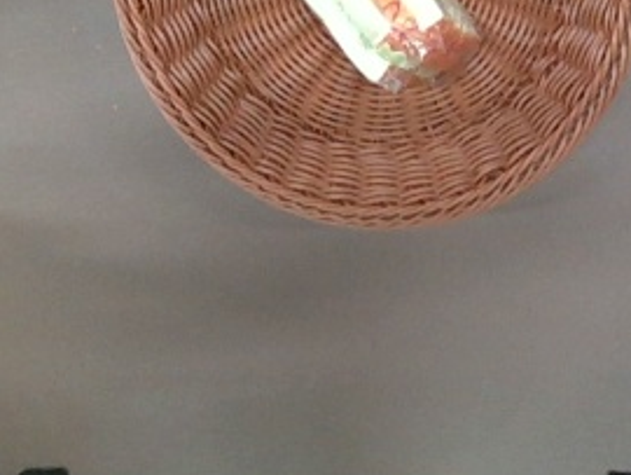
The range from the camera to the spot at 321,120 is 55.9 centimetres.
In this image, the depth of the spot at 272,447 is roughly 66.7 centimetres.
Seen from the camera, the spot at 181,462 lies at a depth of 68.0 centimetres.
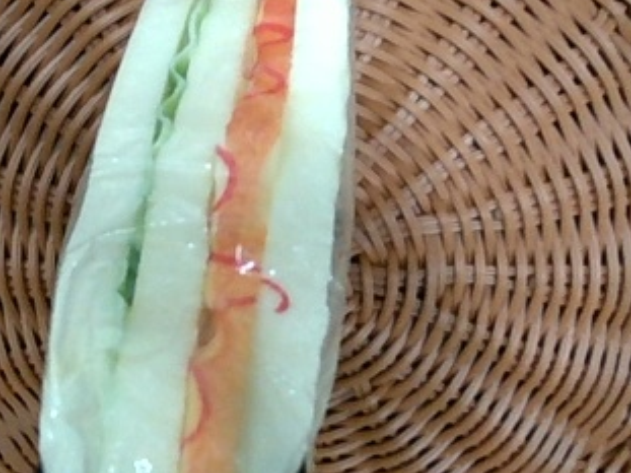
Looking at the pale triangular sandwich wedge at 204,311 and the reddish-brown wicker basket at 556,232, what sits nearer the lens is the pale triangular sandwich wedge.
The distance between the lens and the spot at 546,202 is 21.2 centimetres.
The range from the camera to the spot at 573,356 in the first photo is 61.3 centimetres.
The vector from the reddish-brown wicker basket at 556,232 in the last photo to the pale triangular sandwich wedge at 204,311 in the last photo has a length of 11.7 centimetres.
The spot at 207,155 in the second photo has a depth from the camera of 14.0 centimetres.
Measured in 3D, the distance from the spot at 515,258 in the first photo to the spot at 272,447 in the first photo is 22.5 centimetres.
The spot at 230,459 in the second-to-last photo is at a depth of 67.5 centimetres.
